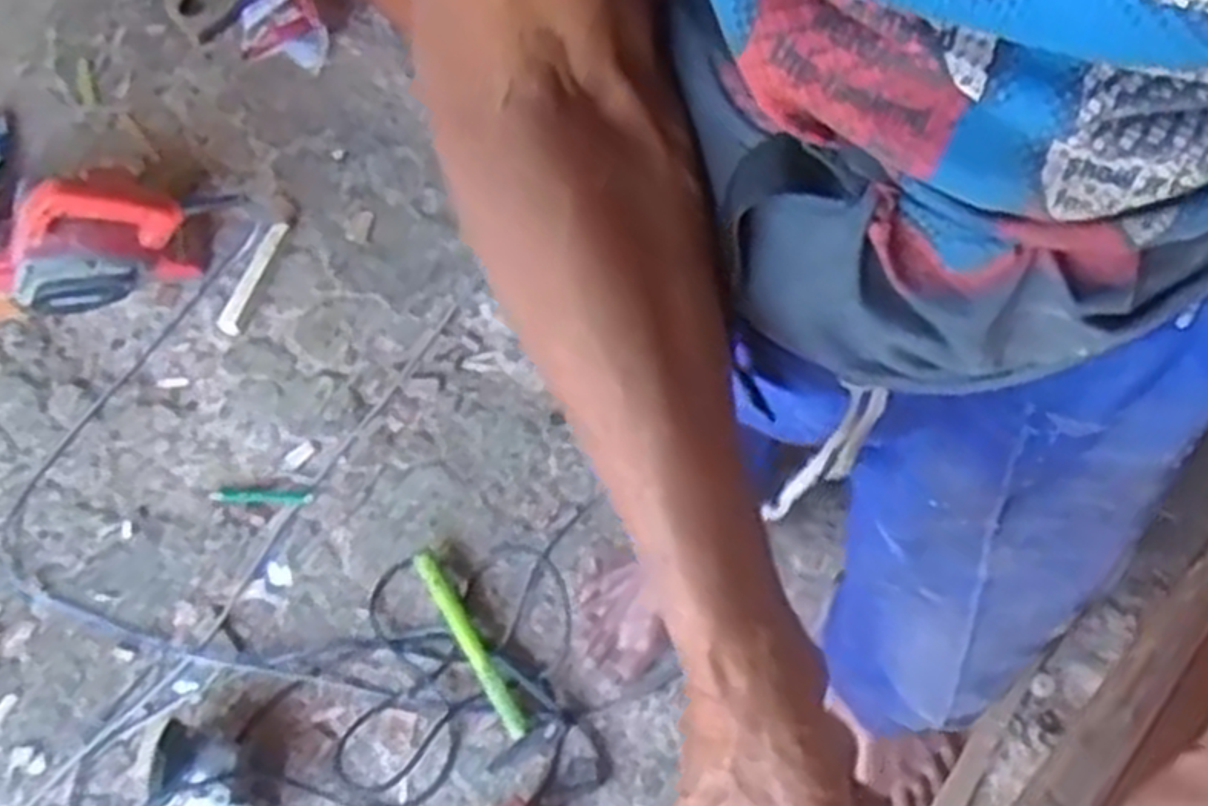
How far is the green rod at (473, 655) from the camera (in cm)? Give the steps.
Endpoints: (421, 550), (524, 736)
Actual span ≈ 22.1 cm
Span in the image = sqrt((524 - 421)^2 + (736 - 550)^2) = 213 px
Focal length ≈ 1230 px
Distance from the camera = focal length * actual span / span in the image = 1230 * 22.1 / 213 = 127.6 cm
